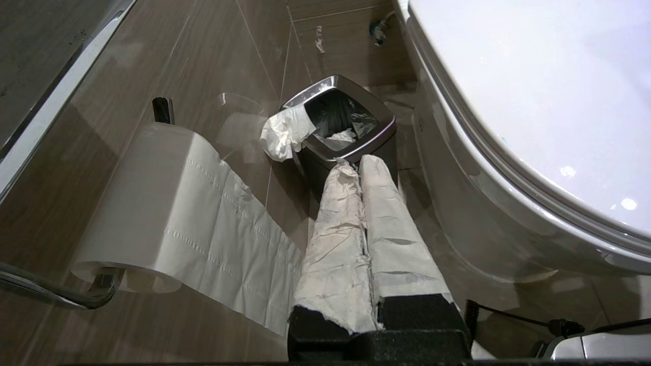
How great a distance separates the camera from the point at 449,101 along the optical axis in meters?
0.445

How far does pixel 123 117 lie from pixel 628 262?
496mm

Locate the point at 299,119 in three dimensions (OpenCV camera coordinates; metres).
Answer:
(-0.053, -0.132, 0.639)

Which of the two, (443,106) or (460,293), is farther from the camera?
(460,293)

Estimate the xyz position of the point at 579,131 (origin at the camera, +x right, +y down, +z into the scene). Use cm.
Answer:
(27.1, -5.9, 34.8)

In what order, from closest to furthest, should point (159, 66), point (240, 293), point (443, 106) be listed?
1. point (240, 293)
2. point (159, 66)
3. point (443, 106)

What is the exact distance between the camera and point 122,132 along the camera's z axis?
283 mm

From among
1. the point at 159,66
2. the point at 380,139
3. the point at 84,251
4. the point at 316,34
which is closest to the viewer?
the point at 84,251

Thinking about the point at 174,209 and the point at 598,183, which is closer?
the point at 174,209

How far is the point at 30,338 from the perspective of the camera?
0.201 m

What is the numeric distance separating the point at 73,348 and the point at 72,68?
0.675 ft

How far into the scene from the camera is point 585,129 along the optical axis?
0.348 meters

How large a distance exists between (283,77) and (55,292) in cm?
74.9

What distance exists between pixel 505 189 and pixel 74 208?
1.343 ft

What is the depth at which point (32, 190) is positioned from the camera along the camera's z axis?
20.9cm

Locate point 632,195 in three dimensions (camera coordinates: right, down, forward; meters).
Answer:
(0.286, 0.009, 0.305)

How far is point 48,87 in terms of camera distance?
0.379 ft

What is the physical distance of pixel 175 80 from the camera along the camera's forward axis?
365 mm

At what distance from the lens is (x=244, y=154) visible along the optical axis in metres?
0.538

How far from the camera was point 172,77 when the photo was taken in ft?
1.177

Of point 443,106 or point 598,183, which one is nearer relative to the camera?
point 598,183

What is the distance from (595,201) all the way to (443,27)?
1.049 feet

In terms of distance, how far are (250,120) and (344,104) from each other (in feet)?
0.848
